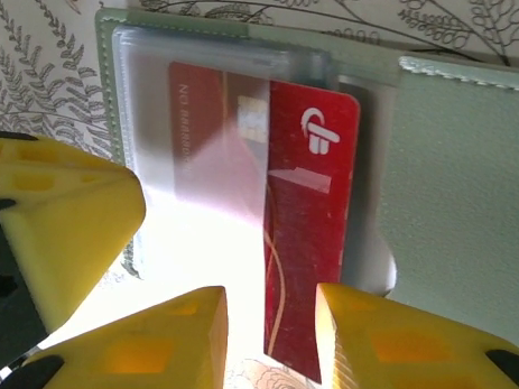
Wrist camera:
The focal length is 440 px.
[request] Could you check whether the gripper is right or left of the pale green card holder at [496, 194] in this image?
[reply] left
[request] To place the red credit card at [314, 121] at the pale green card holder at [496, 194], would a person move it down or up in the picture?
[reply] down
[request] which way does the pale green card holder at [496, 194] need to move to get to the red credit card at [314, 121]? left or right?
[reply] left
